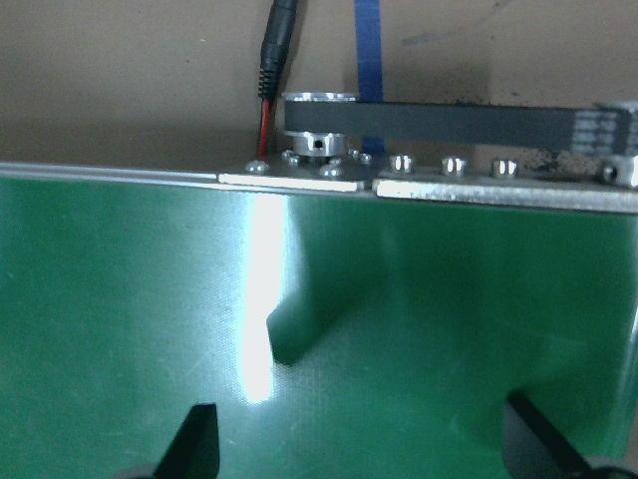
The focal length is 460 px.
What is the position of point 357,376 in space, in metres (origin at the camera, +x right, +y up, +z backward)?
(0.010, -0.045, -0.149)

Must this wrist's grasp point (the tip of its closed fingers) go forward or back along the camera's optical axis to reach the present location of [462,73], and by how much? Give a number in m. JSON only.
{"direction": "forward", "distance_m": 0.020}

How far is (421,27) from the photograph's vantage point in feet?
0.59

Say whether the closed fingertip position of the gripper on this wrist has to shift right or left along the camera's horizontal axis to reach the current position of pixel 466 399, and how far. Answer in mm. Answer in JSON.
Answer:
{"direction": "right", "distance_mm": 33}

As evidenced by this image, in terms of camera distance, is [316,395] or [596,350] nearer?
[596,350]

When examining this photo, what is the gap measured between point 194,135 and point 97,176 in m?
0.07

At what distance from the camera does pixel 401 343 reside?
0.14 m

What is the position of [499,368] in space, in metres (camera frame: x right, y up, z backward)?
(0.051, -0.039, -0.136)

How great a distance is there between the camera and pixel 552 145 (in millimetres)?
118

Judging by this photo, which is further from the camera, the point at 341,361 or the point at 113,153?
the point at 113,153

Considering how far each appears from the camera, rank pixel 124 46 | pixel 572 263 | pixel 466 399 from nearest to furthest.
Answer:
1. pixel 572 263
2. pixel 466 399
3. pixel 124 46

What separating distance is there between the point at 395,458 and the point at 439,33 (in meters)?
0.16

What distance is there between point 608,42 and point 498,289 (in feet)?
0.35

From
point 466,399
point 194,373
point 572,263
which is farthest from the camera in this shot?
point 194,373

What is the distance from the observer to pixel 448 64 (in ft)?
0.59

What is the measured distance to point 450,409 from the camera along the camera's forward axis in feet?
0.47

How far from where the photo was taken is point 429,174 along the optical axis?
0.13 meters

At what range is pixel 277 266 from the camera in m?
0.14

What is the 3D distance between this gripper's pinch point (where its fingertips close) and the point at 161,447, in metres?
0.08

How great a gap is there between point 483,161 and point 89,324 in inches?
6.51

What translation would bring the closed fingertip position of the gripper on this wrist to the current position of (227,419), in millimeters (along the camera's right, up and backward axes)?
(-46, -6, -7)

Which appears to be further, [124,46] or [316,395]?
[124,46]

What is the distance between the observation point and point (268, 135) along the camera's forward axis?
0.673ft

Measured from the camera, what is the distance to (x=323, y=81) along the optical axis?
194 mm

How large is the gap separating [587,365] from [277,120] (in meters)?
0.15

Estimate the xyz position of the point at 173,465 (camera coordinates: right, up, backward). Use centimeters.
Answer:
(-3.6, -5.5, -11.1)

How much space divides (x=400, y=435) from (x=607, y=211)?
0.09 meters
